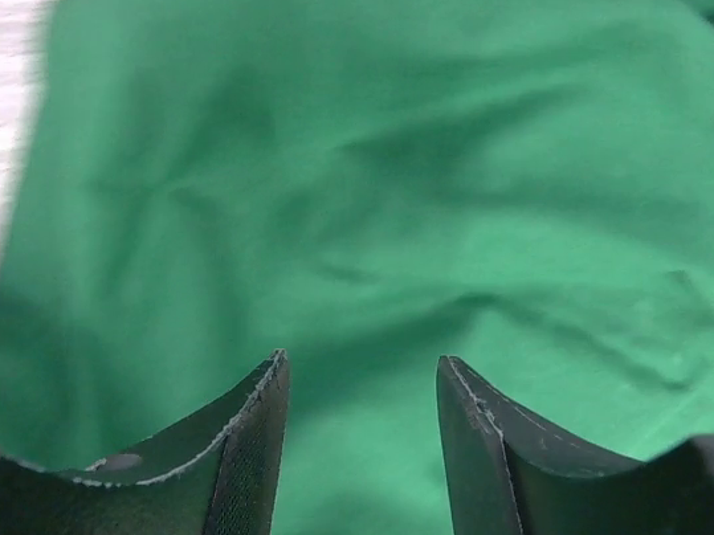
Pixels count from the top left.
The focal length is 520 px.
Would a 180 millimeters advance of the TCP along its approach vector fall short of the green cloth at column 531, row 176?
No.
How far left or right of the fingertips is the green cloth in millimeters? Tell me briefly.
I'd say 65 millimeters right.
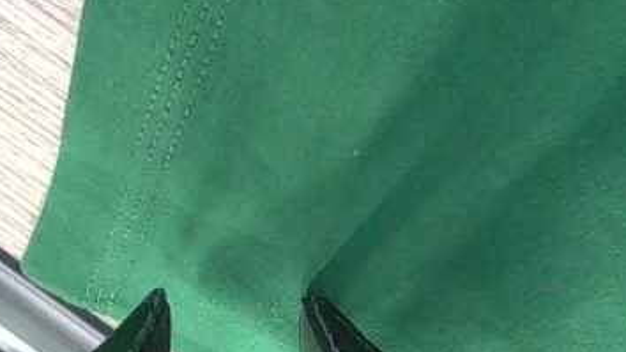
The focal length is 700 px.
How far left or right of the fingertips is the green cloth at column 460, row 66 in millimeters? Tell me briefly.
I'd say 34 millimeters right.
